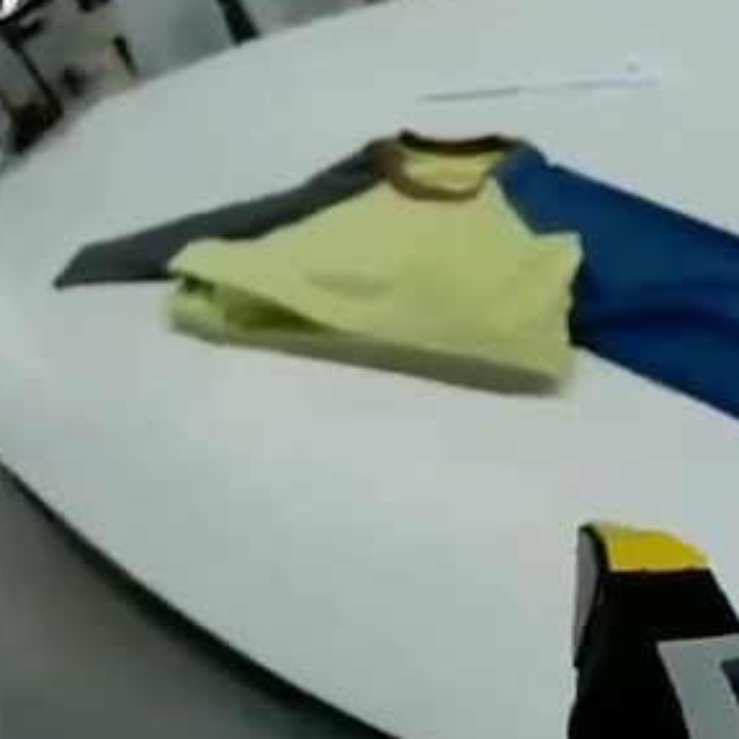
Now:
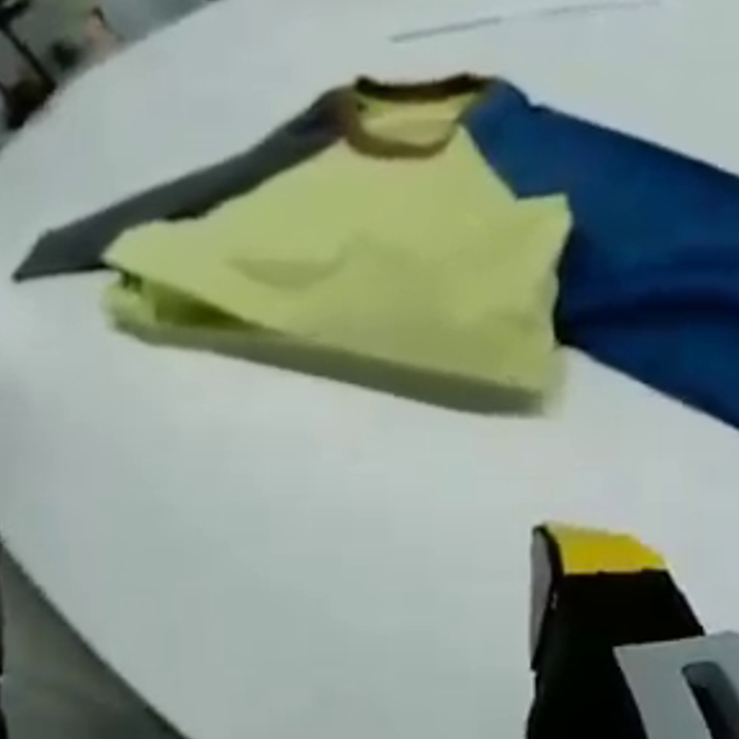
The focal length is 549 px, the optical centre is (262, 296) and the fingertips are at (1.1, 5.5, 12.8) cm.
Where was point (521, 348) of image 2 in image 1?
[539, 347]
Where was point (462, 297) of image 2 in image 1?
[491, 309]
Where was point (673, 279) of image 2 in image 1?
[665, 298]
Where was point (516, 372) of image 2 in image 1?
[534, 364]
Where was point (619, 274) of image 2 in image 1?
[621, 293]
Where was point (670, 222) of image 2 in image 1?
[660, 258]
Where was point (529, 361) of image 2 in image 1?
[545, 357]
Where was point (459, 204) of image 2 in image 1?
[488, 239]
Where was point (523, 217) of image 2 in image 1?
[543, 249]
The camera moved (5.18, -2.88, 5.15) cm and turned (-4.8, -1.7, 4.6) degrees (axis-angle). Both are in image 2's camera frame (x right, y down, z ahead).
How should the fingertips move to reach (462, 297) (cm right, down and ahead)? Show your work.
Match in image 1: (491, 309)
Lens distortion: too large to triangulate
Depth by eye: about 22.1 cm
Right of the camera: about 8.4 cm
Down from the camera: about 0.1 cm
From the fingertips = (right, down, depth) - fingertips = (8.4, 0.1, 22.1) - (1.1, 5.5, 12.8) = (7.3, -5.4, 9.3) cm
If I closed now, would that point be between the fingertips? no
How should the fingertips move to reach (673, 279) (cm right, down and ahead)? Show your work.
Match in image 1: (665, 298)
Lens distortion: large, but it mostly cancels out here
With the camera's turn undone = (665, 298) rotated by (4.8, 1.7, -4.6) degrees = (690, 217)
Shift in y = 217 - 279 = -62 px
Pixels from centre = 217 - 296 = -79 px
Depth = (focal length * move down - pixels from centre * move ahead) / shift = (549 * (-2.88) - (-79) * 5.15) / (-62) = (-1581.12 - (-406.85)) / (-62) = -1174.27 / (-62) = 18.9 cm
Right of the camera: about 17.8 cm
Down from the camera: about -0.7 cm
From the fingertips = (right, down, depth) - fingertips = (17.8, -0.7, 18.9) - (1.1, 5.5, 12.8) = (16.7, -6.2, 6.1) cm
If I closed now, would that point be between the fingertips? no
